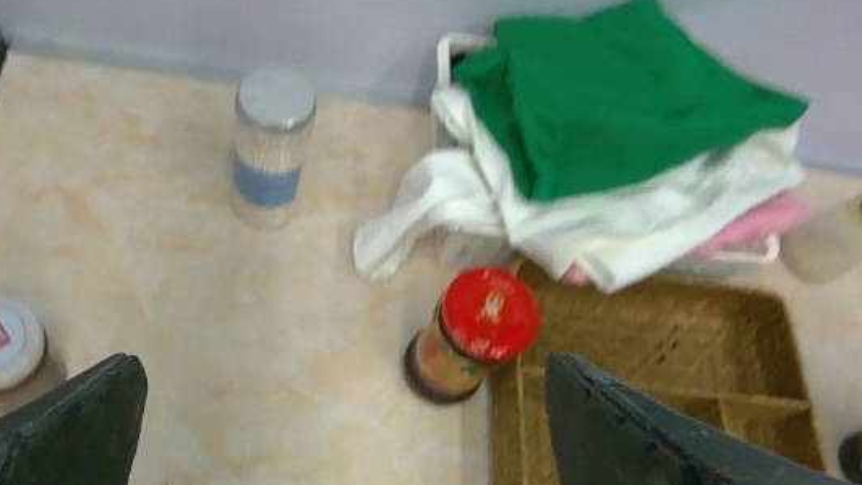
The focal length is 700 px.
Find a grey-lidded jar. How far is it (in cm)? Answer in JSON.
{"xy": [276, 96], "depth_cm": 50.2}
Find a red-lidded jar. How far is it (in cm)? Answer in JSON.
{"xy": [480, 331], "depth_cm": 46.0}
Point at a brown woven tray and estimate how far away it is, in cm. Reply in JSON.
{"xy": [686, 338], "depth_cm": 64.0}
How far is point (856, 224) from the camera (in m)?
0.63
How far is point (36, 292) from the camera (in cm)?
56.6
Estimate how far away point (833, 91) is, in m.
0.69
